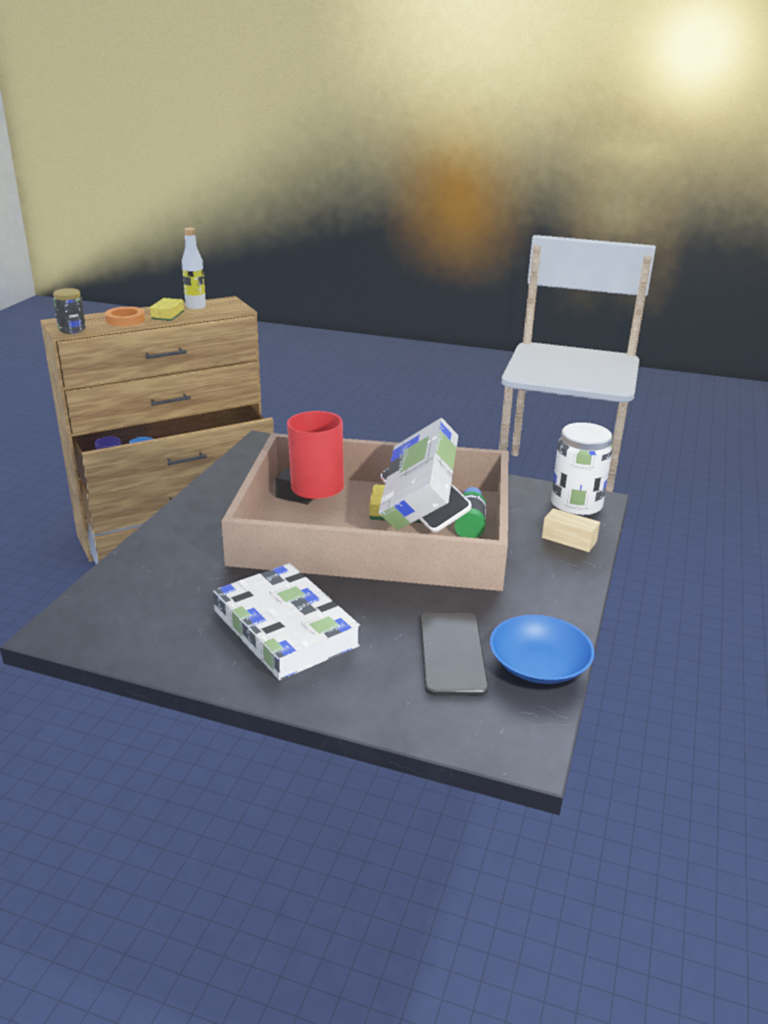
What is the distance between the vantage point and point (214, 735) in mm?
2155

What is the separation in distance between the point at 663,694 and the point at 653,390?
220.5cm

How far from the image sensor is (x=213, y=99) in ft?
14.564

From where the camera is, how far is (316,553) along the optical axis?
1260mm

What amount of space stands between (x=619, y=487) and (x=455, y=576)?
2226 mm

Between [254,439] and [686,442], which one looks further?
[686,442]

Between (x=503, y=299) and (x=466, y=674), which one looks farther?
(x=503, y=299)

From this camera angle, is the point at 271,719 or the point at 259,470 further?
the point at 259,470

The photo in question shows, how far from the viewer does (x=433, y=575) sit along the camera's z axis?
125.3 centimetres

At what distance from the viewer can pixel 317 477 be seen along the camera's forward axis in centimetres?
136.8

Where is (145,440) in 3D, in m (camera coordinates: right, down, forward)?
(-0.721, -0.216, 2.695)

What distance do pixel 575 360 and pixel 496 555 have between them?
2108mm

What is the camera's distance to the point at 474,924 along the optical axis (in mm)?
1728

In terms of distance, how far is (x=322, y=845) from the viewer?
1881 mm

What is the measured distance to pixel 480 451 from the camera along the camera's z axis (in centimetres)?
146.9

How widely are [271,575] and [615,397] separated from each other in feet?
6.513

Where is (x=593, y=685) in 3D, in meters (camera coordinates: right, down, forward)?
(0.552, 0.457, 2.348)
